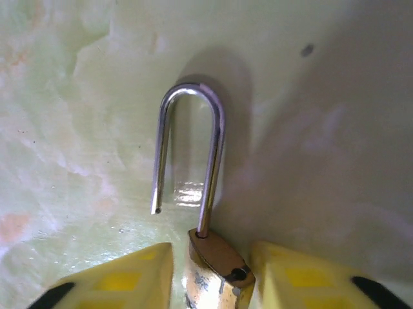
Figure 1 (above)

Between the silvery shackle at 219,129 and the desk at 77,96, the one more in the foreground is the silvery shackle.
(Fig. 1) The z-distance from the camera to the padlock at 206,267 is 83 millimetres.
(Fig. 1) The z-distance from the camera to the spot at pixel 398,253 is 71 millimetres.
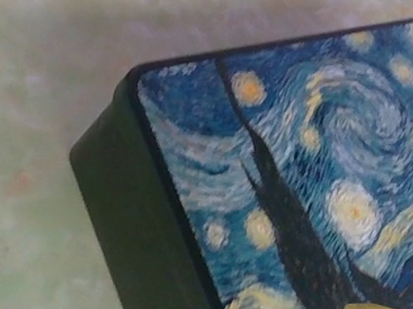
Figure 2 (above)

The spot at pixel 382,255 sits 239 millimetres from the camera.
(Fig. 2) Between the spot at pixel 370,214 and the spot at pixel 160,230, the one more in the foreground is the spot at pixel 160,230.
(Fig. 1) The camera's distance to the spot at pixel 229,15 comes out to 70 millimetres.
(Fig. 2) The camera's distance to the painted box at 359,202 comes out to 243 millimetres.
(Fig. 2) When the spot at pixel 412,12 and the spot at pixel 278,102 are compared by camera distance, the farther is the spot at pixel 412,12.
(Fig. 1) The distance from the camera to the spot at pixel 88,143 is 112 millimetres.
